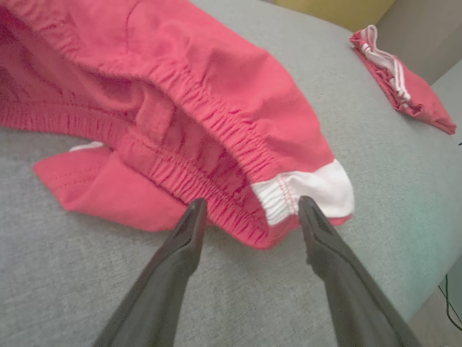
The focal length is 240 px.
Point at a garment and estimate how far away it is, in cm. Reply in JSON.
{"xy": [413, 98], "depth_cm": 33.8}
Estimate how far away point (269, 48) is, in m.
0.266
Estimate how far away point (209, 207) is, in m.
0.126
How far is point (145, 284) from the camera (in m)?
0.064
